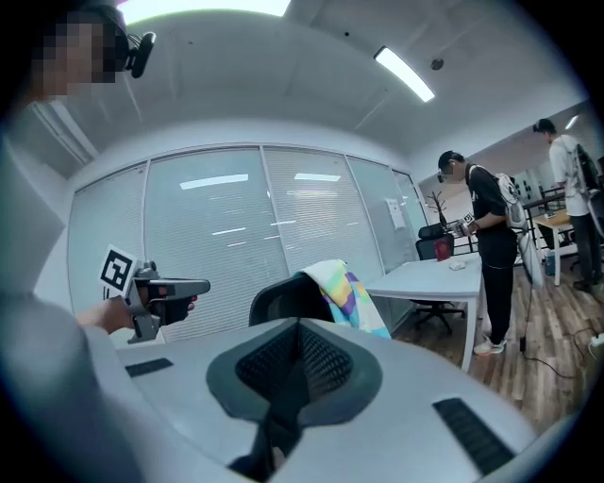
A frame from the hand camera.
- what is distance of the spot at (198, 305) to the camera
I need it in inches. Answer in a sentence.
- The camera's distance to the spot at (198, 305) comes out to 32.1 inches.
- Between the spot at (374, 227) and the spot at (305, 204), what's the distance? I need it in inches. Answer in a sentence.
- The spot at (305, 204) lies at a distance from the spot at (374, 227) of about 35.1 inches.
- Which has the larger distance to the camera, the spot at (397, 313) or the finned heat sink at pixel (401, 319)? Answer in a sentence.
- I can't spot any finned heat sink.
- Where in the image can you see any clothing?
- (342, 291)
